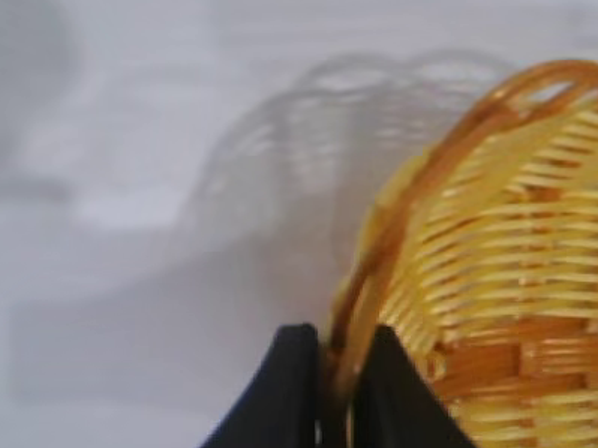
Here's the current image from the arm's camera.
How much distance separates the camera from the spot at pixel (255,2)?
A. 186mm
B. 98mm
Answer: A
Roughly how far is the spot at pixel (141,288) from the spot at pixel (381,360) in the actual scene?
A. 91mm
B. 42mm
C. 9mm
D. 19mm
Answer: A
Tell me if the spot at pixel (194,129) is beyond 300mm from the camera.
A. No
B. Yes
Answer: A
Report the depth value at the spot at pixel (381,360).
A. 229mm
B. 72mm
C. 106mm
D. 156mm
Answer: C
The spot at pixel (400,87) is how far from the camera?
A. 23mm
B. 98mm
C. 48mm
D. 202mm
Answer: D
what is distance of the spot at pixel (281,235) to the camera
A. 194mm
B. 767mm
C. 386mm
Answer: A
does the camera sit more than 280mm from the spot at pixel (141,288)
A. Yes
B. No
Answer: B
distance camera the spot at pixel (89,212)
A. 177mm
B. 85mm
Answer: A
